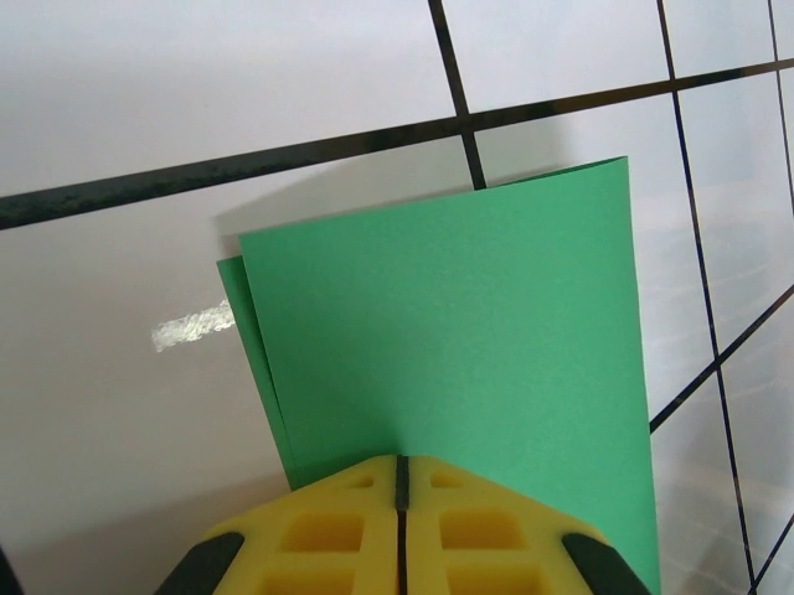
shift to point the fingers at the paper seen at (459, 334) ... right by 1.2 cm / up by 2.2 cm
remaining end effector advance to the paper seen at (459, 334) ... 1.7 cm
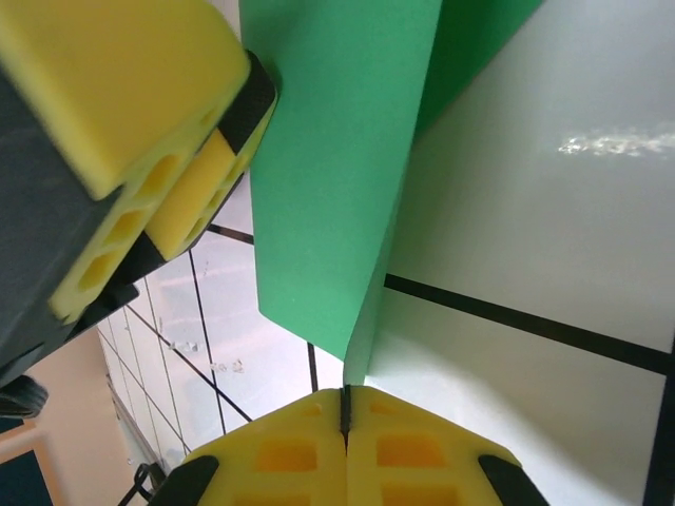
shift to point the fingers at the sheet seen at (338, 180) ... left by 0.2 cm / up by 4.2 cm
remaining end effector advance to the sheet seen at (338, 180) ... 3.7 cm
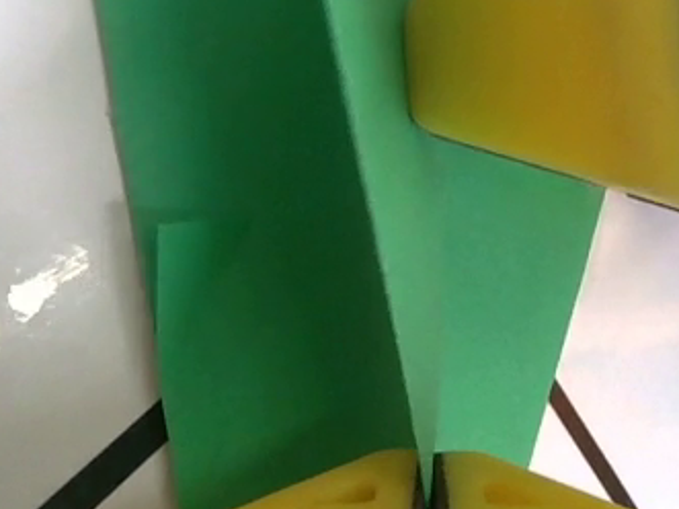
shift to point the fingers at the green sheet seen at (230, 3) ... left by 2.5 cm / up by 4.8 cm
remaining end effector advance to the green sheet seen at (230, 3) ... 3.2 cm
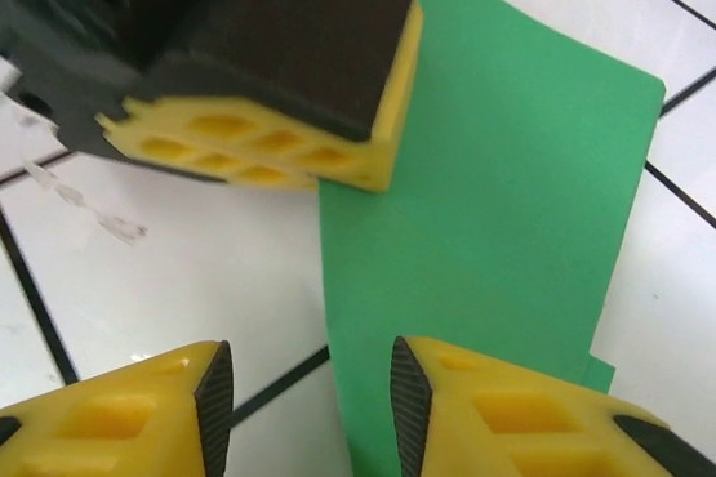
remaining end effector advance to the paper seen at (497, 200) ... 7.2 cm
